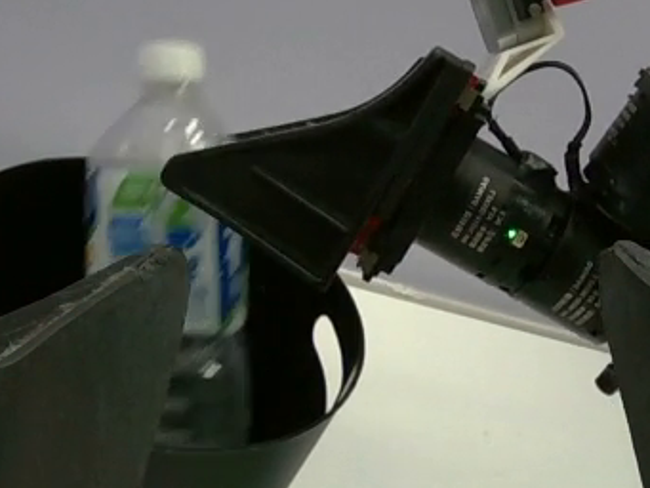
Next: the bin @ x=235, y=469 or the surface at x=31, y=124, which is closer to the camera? the bin @ x=235, y=469
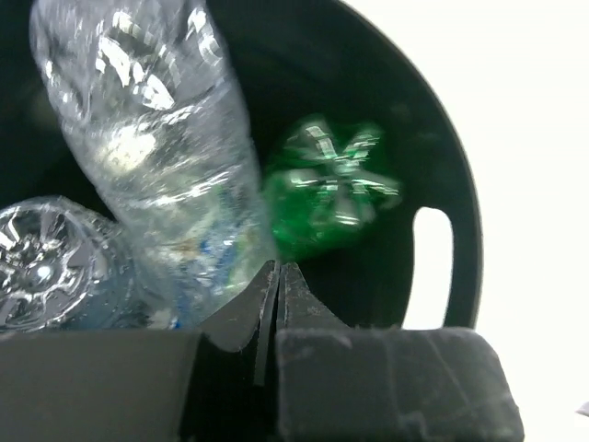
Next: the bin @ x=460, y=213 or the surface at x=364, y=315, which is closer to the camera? the bin @ x=460, y=213
